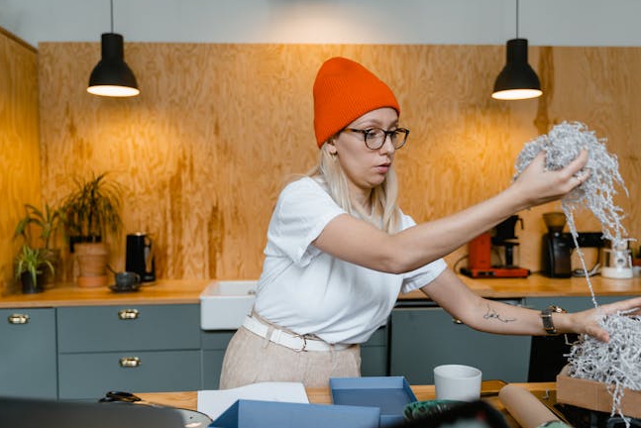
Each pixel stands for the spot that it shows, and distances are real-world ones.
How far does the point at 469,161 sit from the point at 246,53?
149cm

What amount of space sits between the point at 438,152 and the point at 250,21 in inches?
54.1

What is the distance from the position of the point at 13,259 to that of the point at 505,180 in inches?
112

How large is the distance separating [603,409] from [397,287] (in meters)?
0.68

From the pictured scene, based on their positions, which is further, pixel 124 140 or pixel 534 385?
pixel 124 140

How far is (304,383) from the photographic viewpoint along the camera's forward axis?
5.41 ft

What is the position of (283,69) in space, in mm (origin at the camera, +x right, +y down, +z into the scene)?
(-217, -852, 3406)

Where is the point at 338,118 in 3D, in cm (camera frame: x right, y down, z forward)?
(5, -27, 161)

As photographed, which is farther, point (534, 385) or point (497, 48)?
point (497, 48)

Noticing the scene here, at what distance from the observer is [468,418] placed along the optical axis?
0.49m

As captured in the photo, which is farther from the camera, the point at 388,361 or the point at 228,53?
the point at 228,53

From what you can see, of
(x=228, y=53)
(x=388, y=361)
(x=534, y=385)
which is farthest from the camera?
(x=228, y=53)

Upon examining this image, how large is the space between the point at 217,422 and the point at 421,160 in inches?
110

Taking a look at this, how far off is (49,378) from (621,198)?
135 inches

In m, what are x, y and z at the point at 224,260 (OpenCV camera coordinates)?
(-0.58, 0.28, 3.43)

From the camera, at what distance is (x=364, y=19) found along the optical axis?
348cm

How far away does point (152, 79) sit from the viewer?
3349 mm

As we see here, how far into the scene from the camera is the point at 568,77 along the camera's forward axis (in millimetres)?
3550

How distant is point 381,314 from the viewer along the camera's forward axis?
1.71 meters

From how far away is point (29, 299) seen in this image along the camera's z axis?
2.75m

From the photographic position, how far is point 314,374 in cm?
164

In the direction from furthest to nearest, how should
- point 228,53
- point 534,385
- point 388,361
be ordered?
point 228,53, point 388,361, point 534,385

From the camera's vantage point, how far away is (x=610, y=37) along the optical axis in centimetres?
361
